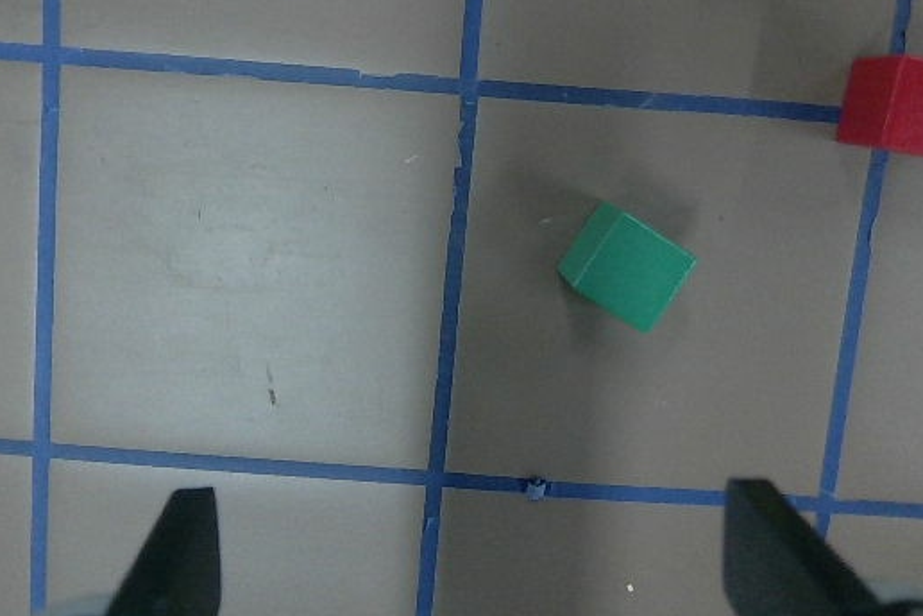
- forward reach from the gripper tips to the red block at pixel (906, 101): 0.281 meters
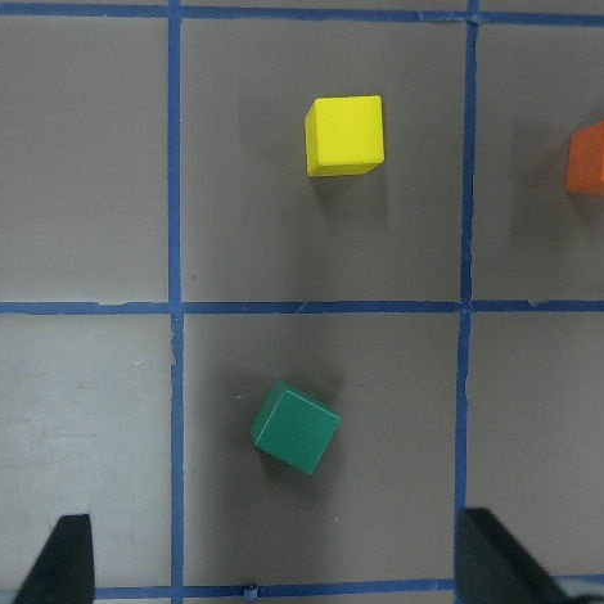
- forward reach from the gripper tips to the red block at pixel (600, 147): 0.315 meters
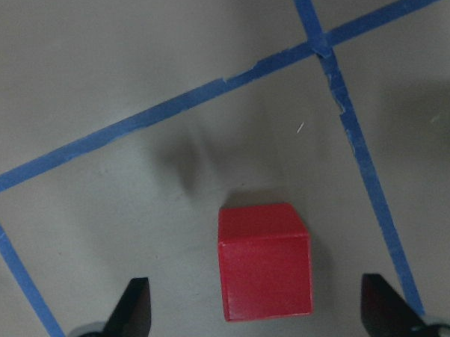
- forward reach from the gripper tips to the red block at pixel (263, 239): 0.026 meters
